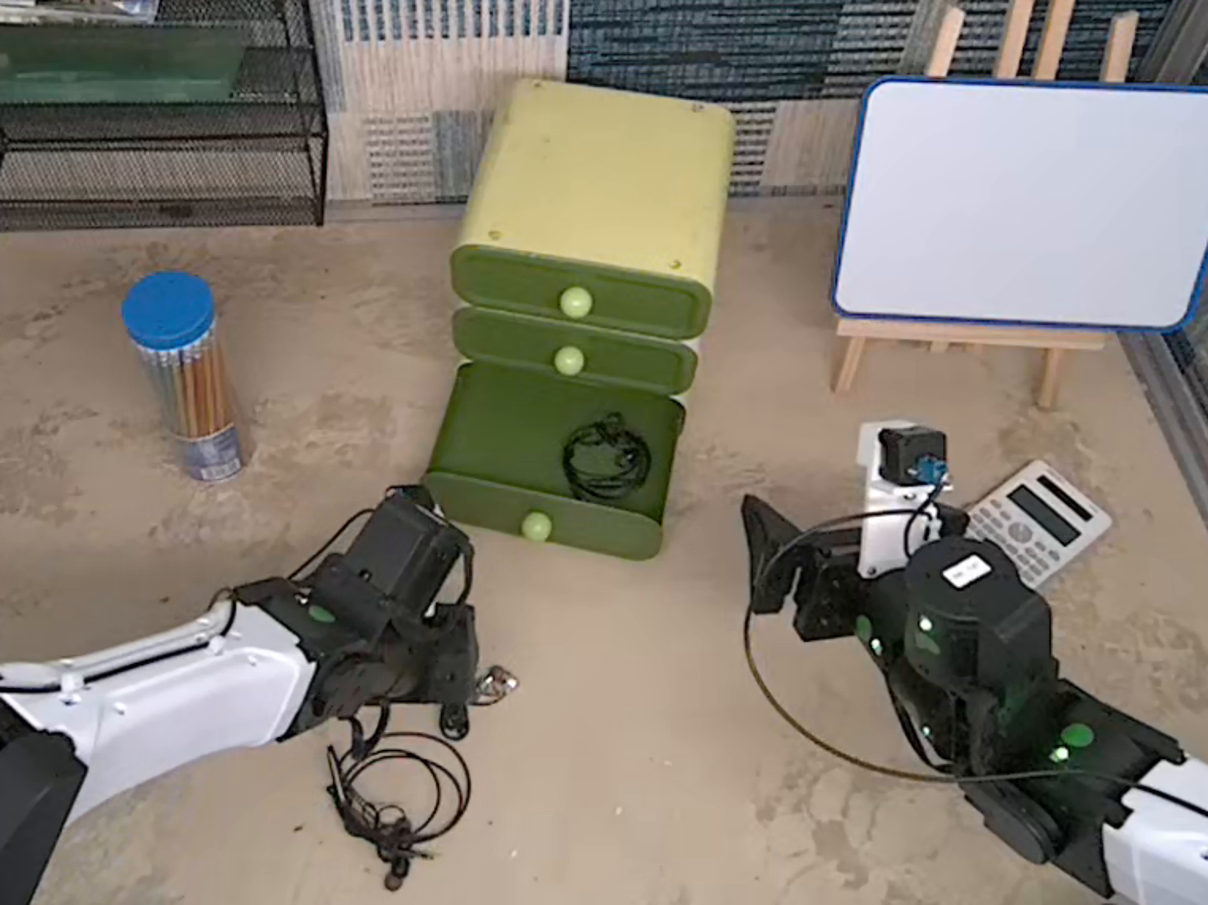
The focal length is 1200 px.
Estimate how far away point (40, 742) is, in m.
0.475
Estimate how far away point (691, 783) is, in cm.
87.4
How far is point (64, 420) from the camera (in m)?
1.078
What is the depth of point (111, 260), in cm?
120.3
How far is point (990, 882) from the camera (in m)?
0.824
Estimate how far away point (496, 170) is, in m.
0.958
